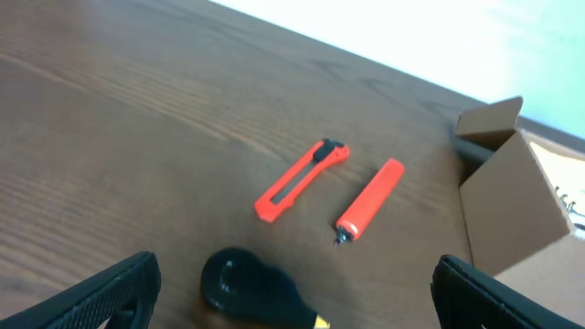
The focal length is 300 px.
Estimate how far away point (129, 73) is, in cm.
35.3
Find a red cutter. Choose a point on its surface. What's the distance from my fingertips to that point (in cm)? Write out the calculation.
Where the fingertips would meet: at (292, 270), depth ≈ 9.5 cm
Red cutter: at (327, 153), depth ≈ 32.6 cm
Forward = object depth − fingertip depth = 32.6 − 9.5 = 23.1 cm
Right of the fingertips ≈ 3.7 cm
Down from the fingertips ≈ -4.6 cm
Total distance = √(forward² + right² + down²) = √(23.1² + 3.7² + (-4.6)²) = 23.8 cm
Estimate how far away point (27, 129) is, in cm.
26.3
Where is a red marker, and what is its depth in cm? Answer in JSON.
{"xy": [354, 220], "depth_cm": 25.4}
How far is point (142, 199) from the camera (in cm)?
24.7
